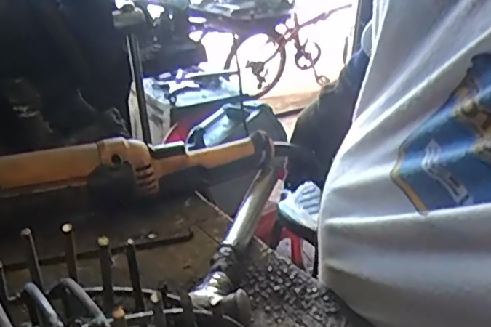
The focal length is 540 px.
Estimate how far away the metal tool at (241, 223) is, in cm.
48.0
